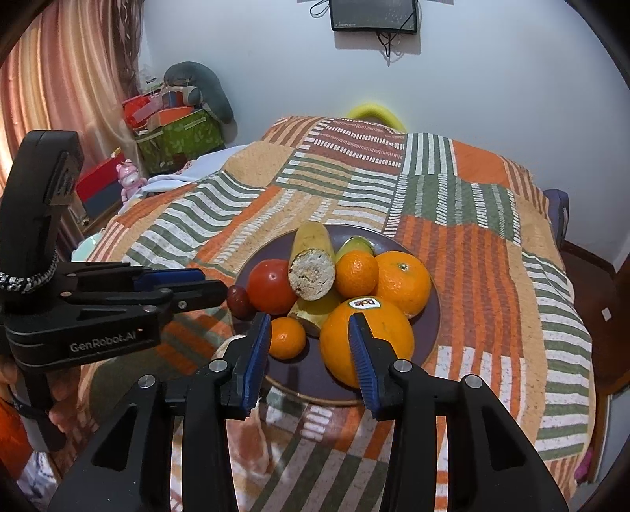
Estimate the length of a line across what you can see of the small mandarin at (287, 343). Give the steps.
True size ≈ 3.3 cm
Edge pixels: (286, 360), (290, 317)
Apparent size = √((290 - 286)² + (360 - 317)²) = 43 px
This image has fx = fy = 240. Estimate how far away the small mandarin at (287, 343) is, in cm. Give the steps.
Depth = focal length × true size / apparent size = 240 × 3.3 / 43 = 18.4 cm
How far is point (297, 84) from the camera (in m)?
1.060
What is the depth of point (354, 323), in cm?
10.6
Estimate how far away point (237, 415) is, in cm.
6.0
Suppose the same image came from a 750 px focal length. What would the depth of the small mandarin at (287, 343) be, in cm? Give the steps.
Depth = focal length × true size / apparent size = 750 × 3.3 / 43 = 57.6 cm
